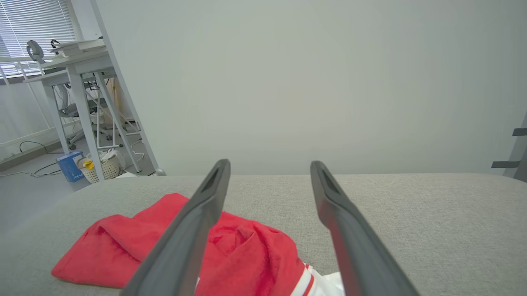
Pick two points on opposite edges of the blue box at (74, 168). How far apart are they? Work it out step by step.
Actual span: about 19.8 cm
Endpoints: (68, 154), (79, 180)
Apparent span = sqrt((79 - 68)^2 + (180 - 154)^2) = 28 px
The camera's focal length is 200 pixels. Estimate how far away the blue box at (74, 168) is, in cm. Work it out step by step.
Depth = focal length * actual span / apparent span = 200 * 19.8 / 28 = 141.4 cm
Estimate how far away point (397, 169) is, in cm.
54.6
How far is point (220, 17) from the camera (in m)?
0.510
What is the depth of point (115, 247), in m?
0.280
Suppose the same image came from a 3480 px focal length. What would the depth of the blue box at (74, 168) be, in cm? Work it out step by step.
Depth = focal length * actual span / apparent span = 3480 * 19.8 / 28 = 2460.9 cm
